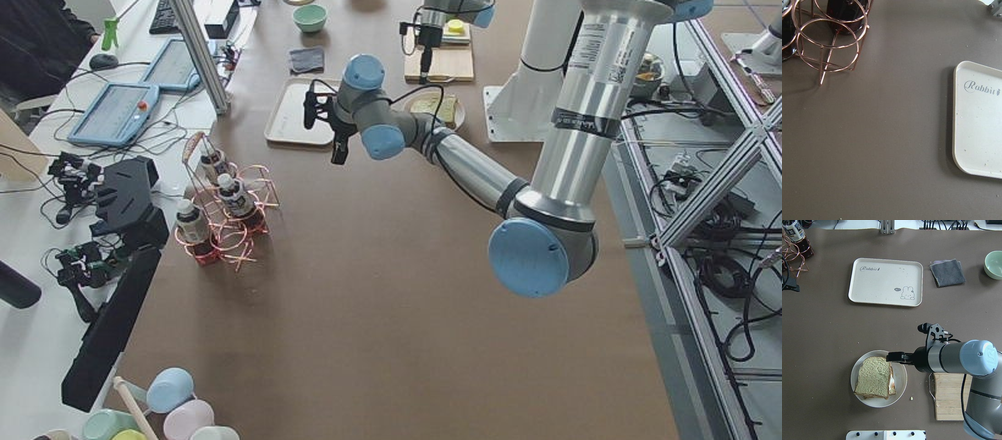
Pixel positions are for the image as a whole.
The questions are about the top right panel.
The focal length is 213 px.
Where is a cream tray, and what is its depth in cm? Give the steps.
Pixel: (993, 133)
Opposite edges: (988, 67), (988, 176)
Size in the image = 176 - 67 = 109 px
Actual size ~ 22.0 cm
Depth = focal length * actual size / size in the image = 213 * 22.0 / 109 = 43.0 cm
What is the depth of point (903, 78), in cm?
38.9
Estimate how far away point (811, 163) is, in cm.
30.6
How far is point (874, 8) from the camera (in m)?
0.42
